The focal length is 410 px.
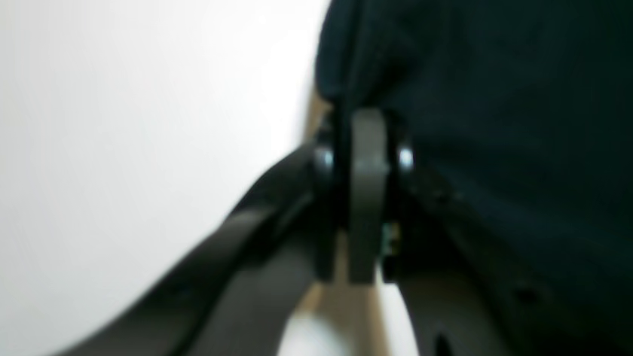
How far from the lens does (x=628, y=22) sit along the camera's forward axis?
158 millimetres

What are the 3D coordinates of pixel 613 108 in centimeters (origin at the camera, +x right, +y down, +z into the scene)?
(12.1, -2.8, 15.5)

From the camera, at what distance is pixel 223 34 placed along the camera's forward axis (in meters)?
0.16

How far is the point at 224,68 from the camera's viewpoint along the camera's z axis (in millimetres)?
156

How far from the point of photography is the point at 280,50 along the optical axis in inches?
6.26

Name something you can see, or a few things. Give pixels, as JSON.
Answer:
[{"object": "T-shirt", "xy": [576, 74]}]

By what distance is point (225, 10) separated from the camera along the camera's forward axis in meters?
0.16

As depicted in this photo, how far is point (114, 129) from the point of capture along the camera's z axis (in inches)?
5.90

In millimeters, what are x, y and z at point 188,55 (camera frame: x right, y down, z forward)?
(-48, -47, 157)

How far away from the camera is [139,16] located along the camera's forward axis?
0.16m

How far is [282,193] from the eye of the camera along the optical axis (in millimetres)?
88
